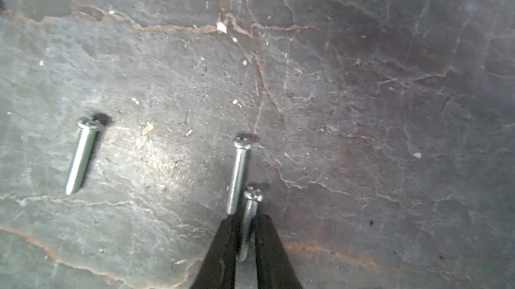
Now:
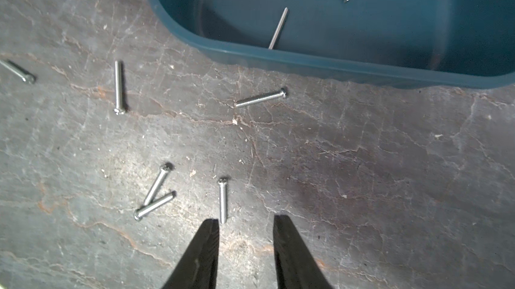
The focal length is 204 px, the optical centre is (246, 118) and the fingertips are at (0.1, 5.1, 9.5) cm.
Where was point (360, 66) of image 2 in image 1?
out of view
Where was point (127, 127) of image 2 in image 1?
[4, 44]
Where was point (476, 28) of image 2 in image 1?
out of view
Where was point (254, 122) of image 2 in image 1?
[259, 27]
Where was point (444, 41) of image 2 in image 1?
out of view
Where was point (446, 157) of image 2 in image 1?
out of view
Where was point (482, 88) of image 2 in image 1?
out of view
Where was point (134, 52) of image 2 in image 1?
out of view
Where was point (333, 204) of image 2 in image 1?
[398, 169]
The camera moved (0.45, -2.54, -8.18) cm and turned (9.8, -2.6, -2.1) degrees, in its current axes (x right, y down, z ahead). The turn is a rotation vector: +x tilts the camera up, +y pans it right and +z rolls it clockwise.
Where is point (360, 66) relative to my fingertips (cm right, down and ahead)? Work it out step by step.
Match in image 1: out of view, so can't triangulate
Depth ≈ 11.3 cm
Right of the camera ≈ 6.3 cm
Down from the camera ≈ -2.7 cm
From the fingertips = (right, down, depth) − fingertips = (6.3, -2.7, 11.3) − (0.1, 5.1, 9.5) = (6.2, -7.8, 1.8) cm
If I closed now, would that point be between the fingertips? no
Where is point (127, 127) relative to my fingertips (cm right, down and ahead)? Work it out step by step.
Match in image 1: (4, 44)
Lens distortion: small
With the camera's turn undone = (4, 44) rotated by (-9.8, 2.6, 2.1) degrees = (37, 76)
Parallax in x = 37 − 127 = -90 px
Pixels from centre = 37 − 246 = -209 px
Depth = (focal length × move right − pixels from centre × move ahead) / parallax = (204 × 0.45 − (-209) × (-8.18)) / (-90) = (91.8 − 1709.62) / (-90) = -1617.82 / (-90) = 18.0 cm
Right of the camera = (x − centre x) × depth / focal length = (127 − 246) × 18.0 / 204 = -10.5 cm
Down from the camera = (y − centre y) × depth / focal length = (127 − 118) × 18.0 / 204 = 0.8 cm
From the fingertips = (right, down, depth) − fingertips = (-10.5, 0.8, 18.0) − (0.1, 5.1, 9.5) = (-10.6, -4.3, 8.5) cm
If I closed now, would that point be between the fingertips? no
